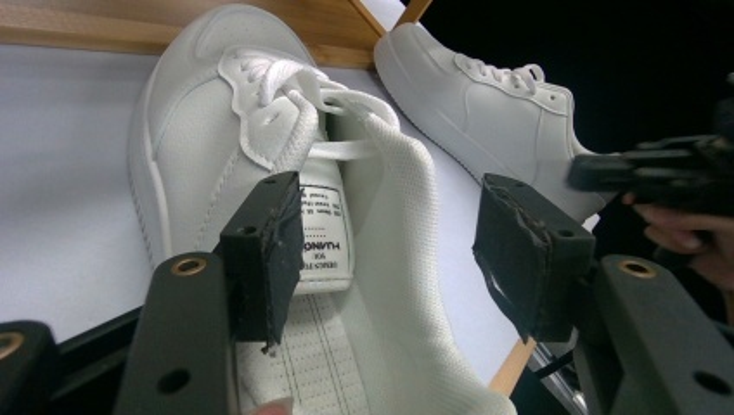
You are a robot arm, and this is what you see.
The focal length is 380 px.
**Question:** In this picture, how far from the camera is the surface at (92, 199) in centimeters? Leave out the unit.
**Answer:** 16.9

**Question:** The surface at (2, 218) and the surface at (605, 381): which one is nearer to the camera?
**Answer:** surface at (605, 381)

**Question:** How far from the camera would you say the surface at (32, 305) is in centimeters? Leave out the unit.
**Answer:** 13.6

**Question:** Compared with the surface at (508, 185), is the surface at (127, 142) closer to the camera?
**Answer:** No

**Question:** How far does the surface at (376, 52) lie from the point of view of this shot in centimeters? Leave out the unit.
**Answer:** 38.6

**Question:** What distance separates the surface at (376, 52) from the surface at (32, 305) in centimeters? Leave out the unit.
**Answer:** 34.4

